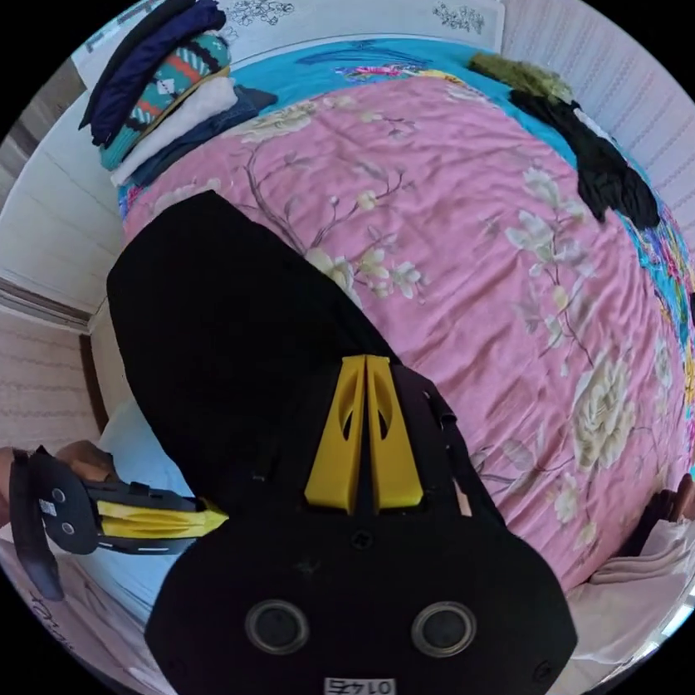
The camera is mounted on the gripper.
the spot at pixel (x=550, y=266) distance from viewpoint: 271 mm.
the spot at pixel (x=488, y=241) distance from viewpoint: 277 mm.
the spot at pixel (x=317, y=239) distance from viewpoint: 279 mm.
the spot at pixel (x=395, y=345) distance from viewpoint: 257 mm.
